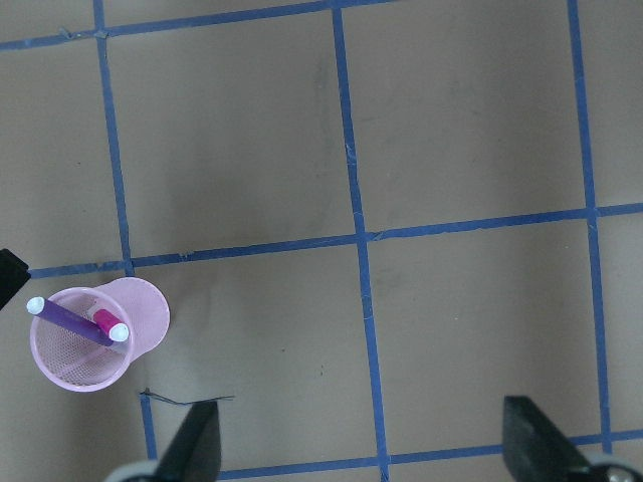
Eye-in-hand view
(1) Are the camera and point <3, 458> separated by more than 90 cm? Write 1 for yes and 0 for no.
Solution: 0
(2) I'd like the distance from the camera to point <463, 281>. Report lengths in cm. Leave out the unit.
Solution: 48.5
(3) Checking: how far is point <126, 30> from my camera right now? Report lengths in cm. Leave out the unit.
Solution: 47.8
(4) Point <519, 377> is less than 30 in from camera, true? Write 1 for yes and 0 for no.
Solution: 1
